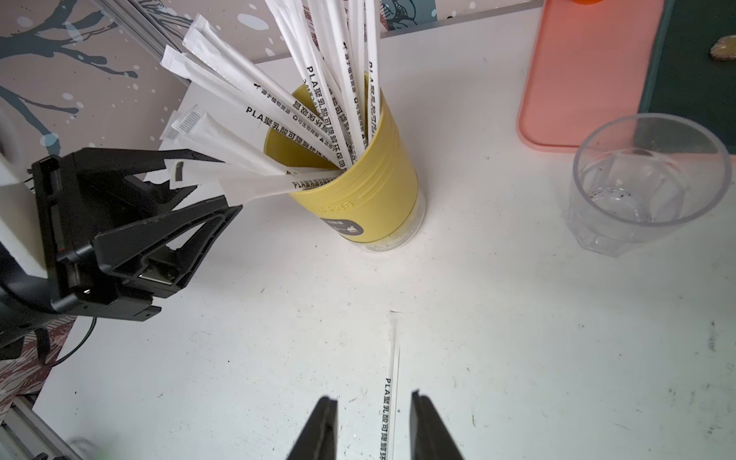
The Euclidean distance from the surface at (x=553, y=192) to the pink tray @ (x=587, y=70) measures 14.6 centimeters.
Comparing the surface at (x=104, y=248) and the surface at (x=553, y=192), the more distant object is the surface at (x=553, y=192).
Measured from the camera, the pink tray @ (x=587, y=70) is 33.9 centimeters away.
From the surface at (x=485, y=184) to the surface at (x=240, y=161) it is 26.0 centimeters.
